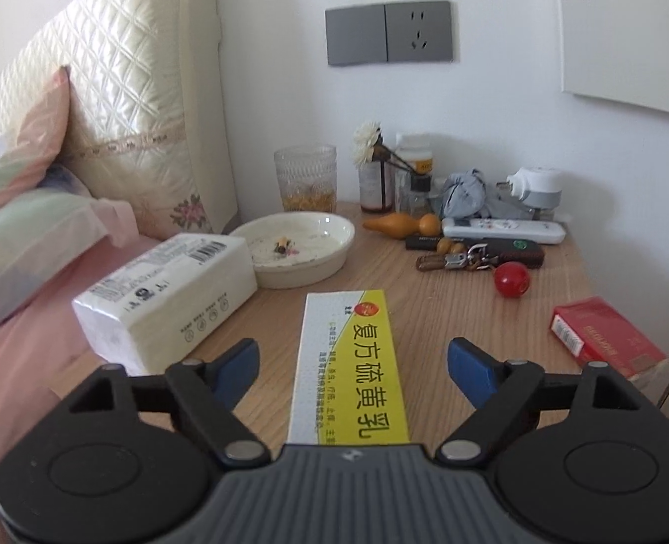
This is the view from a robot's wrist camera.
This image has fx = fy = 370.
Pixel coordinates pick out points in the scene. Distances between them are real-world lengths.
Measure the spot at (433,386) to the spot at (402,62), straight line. 410 millimeters
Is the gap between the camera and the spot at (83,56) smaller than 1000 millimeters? yes
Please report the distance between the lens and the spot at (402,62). 430 millimeters
